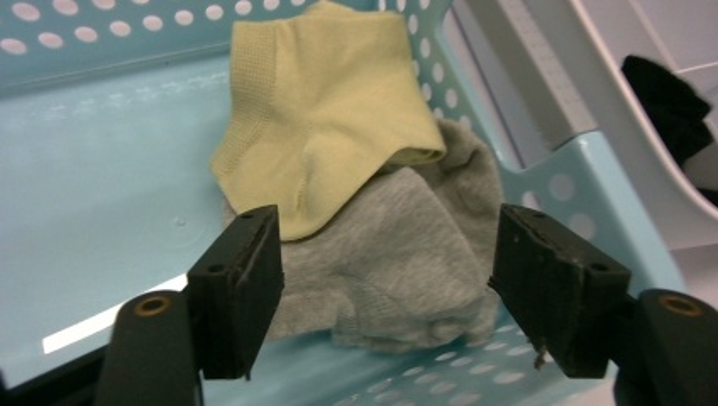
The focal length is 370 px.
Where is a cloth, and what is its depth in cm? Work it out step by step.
Position in the image: (332, 119)
Edges: (219, 146), (416, 82)
Size in pixels = √((416 - 219)² + (146 - 82)²) = 207 px
Actual size ≈ 9.3 cm
Distance = focal length · actual size / size in pixels = 370 · 9.3 / 207 = 16.6 cm
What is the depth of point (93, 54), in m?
0.18
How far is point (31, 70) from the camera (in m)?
0.18
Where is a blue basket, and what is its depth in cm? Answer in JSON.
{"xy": [115, 83], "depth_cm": 18.8}
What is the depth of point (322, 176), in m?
0.14
